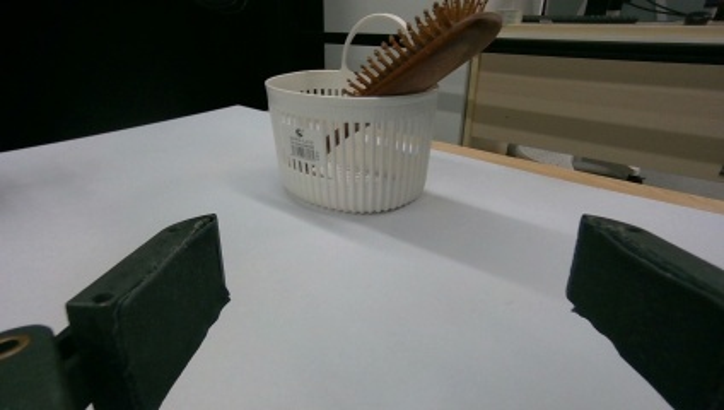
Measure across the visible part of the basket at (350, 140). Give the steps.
Real span ≈ 14.0 cm
Edge pixels: (274, 130), (436, 103)
Span in the image = √((436 − 274)² + (130 − 103)²) = 164 px
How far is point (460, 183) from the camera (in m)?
0.381
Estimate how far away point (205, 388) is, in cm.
17.2
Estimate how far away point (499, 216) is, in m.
0.319
